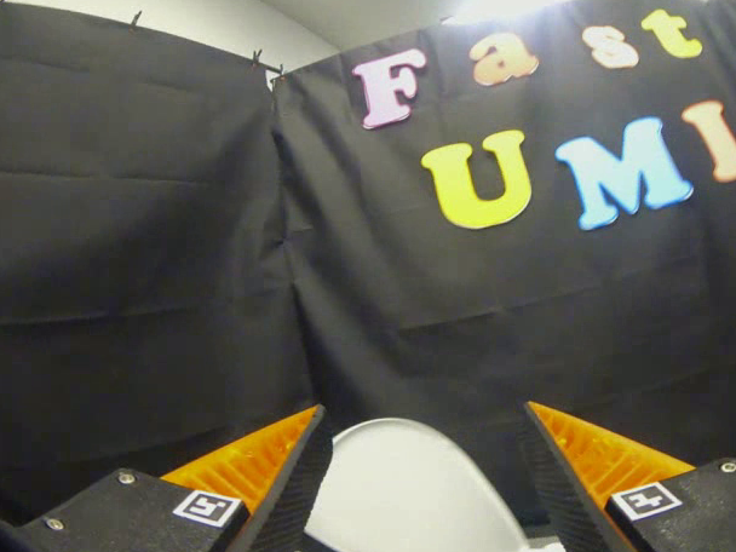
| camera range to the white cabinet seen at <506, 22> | Not in view |
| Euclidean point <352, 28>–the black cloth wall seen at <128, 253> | 3.302 m |
